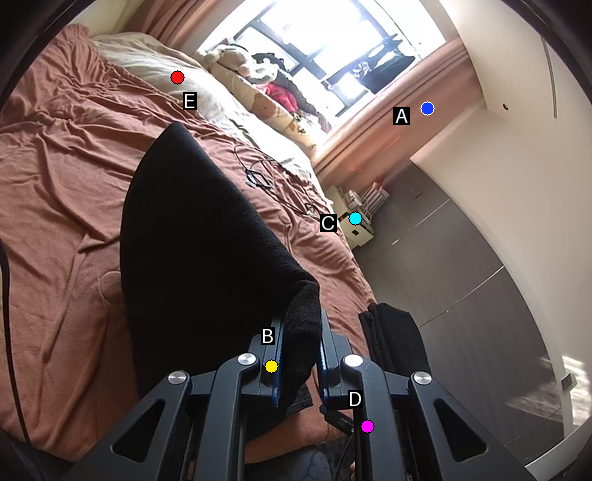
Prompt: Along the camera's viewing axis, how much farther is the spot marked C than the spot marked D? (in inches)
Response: 65.7

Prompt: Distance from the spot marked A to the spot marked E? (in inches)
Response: 68.1

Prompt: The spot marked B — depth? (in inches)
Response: 2.9

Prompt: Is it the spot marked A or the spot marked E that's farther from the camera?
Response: spot marked A

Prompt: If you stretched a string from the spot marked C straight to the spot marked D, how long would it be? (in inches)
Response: 69.1

